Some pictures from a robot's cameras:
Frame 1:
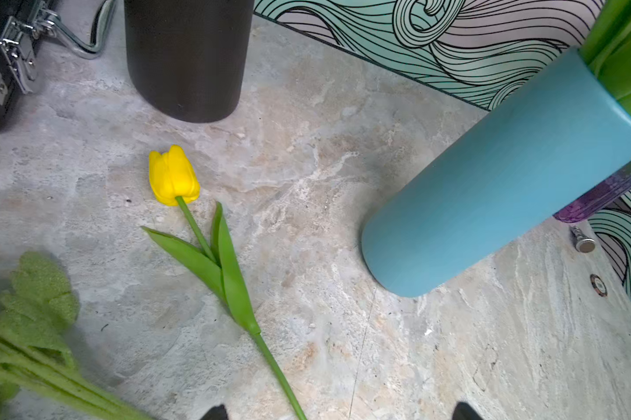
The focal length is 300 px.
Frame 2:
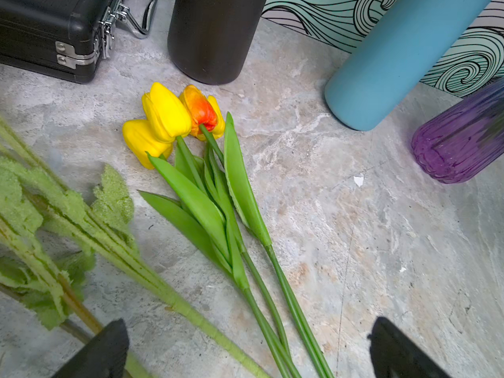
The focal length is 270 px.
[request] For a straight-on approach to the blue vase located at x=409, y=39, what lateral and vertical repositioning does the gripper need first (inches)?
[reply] Right by 7.5 in, up by 3.1 in
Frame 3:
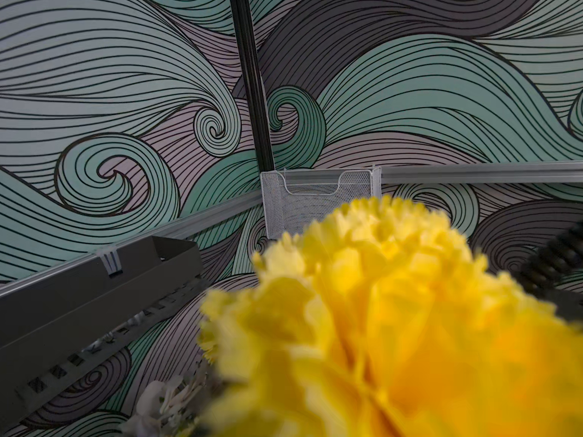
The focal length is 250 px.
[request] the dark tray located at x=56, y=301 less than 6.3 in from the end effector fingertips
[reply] No
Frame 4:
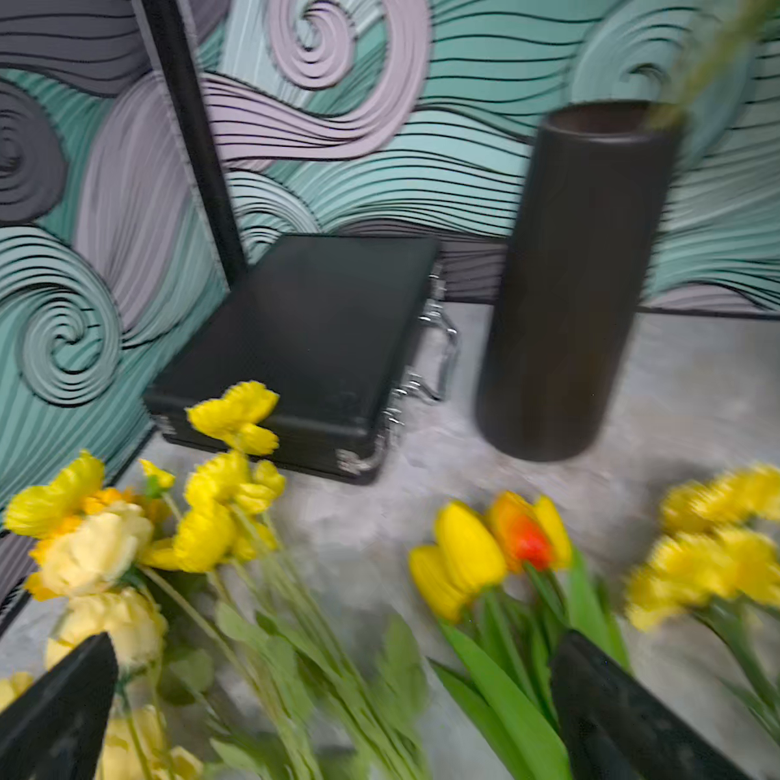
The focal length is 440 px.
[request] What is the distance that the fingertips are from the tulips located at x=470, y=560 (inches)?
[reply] About 6.5 in
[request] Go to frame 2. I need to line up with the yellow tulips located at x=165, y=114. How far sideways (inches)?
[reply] Left by 2.7 in
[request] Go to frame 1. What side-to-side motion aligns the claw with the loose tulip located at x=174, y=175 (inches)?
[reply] Left by 5.3 in
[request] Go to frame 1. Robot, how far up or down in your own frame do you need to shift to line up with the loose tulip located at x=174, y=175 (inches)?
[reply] Up by 1.1 in
